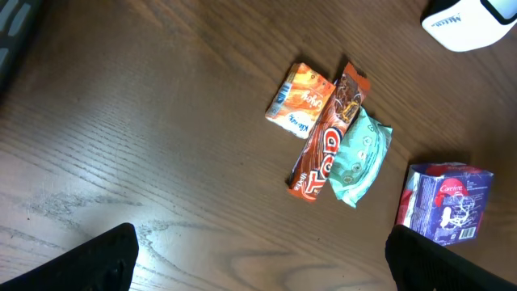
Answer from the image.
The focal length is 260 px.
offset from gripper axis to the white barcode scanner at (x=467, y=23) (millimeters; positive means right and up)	+247, +67
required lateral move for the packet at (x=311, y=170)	right
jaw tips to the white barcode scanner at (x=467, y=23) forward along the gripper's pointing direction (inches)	10.8
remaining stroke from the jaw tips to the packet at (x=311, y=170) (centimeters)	21.5
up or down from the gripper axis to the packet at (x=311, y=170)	down
